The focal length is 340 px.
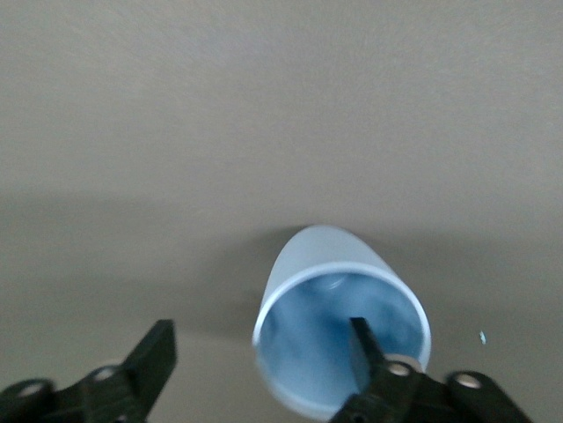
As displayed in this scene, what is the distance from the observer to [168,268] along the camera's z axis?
9.70 inches

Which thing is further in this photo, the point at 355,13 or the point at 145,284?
the point at 145,284

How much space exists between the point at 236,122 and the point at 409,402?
7.19 inches

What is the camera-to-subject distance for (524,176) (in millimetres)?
232

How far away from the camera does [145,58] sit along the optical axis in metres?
0.213

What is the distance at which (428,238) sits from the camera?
9.53 inches

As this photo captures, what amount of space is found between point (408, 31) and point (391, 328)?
177 millimetres

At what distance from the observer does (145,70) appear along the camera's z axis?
215 mm

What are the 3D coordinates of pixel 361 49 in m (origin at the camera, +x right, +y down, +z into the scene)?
(0.048, -0.104, 0.212)

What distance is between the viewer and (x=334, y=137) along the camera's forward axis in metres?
0.225

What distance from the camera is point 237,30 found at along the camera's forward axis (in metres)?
0.209

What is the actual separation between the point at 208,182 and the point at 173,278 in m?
0.075

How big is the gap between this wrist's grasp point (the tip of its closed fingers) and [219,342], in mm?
110

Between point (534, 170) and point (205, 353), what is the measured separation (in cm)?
27.2

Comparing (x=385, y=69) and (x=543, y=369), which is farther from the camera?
(x=543, y=369)

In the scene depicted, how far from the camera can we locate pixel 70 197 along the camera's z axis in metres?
0.233

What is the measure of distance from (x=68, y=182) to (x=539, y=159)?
0.321 m

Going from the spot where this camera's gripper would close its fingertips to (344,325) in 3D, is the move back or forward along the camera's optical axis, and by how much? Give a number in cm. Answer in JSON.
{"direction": "forward", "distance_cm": 3.5}

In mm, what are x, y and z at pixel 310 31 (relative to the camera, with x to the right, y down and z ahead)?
(16, -114, 210)

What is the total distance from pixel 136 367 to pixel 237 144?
0.149 metres

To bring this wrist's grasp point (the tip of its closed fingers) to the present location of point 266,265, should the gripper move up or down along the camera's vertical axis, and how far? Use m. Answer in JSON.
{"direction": "up", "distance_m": 0.026}

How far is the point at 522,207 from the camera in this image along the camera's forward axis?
0.237m

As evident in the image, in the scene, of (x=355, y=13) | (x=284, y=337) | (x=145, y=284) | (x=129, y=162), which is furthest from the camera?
(x=145, y=284)

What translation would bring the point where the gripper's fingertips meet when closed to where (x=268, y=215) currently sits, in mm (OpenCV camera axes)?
(0, -62, 73)

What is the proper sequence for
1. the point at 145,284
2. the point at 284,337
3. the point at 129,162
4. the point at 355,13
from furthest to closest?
the point at 145,284 → the point at 129,162 → the point at 355,13 → the point at 284,337

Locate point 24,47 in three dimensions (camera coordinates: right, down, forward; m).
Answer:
(-0.162, -0.104, 0.211)

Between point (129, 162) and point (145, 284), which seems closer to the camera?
point (129, 162)
